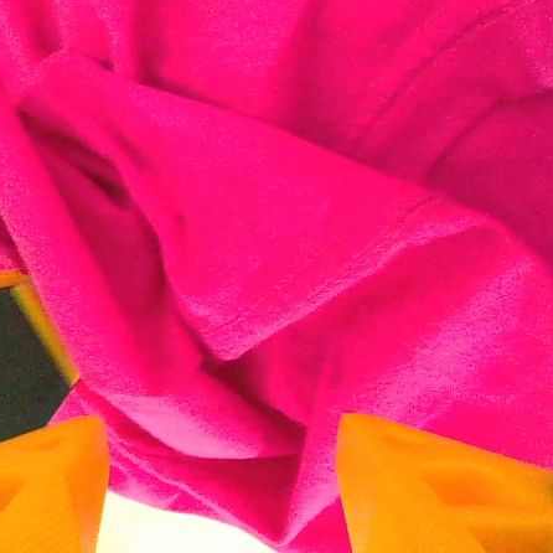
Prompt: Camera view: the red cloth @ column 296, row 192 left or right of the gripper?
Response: right

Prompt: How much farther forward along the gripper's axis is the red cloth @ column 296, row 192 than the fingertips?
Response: 51 mm

